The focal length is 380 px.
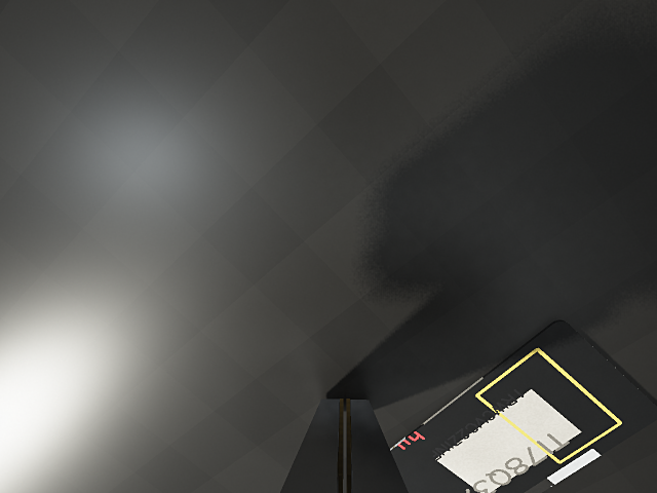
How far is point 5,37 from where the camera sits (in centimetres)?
9.4

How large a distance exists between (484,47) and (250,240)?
0.254 feet

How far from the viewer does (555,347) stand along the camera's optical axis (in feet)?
0.39

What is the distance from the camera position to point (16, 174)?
0.11 m

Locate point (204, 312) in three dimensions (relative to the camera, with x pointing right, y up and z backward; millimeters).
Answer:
(-39, -21, -120)

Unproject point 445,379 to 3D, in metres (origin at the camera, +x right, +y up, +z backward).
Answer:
(0.038, -0.043, -0.125)

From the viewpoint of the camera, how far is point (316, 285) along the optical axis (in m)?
0.12

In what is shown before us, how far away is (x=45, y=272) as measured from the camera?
0.12 metres

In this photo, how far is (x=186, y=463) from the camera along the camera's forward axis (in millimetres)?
142

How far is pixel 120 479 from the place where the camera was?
14.7cm

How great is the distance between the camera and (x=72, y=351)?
0.13m
